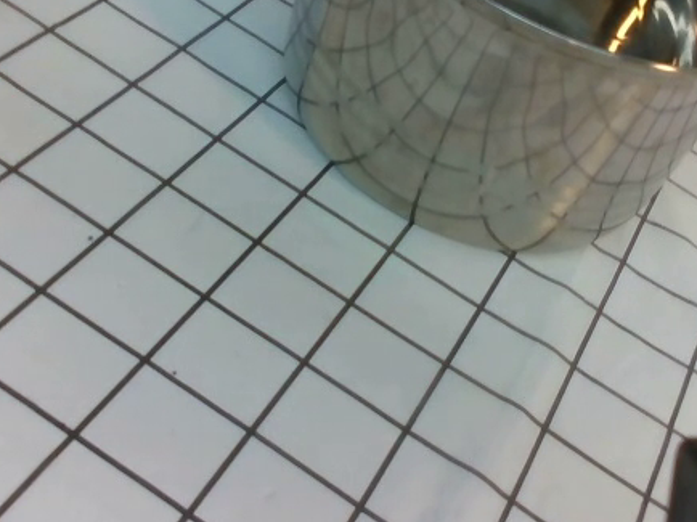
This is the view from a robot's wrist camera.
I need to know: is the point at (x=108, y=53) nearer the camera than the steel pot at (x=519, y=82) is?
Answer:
no
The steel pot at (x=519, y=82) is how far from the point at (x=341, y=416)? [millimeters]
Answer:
149 mm
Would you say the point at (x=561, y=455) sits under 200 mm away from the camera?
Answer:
no
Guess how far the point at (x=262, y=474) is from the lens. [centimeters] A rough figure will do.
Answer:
36 cm
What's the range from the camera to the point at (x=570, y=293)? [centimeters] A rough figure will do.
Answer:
47 cm
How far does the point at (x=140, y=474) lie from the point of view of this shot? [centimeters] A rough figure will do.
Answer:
35 cm
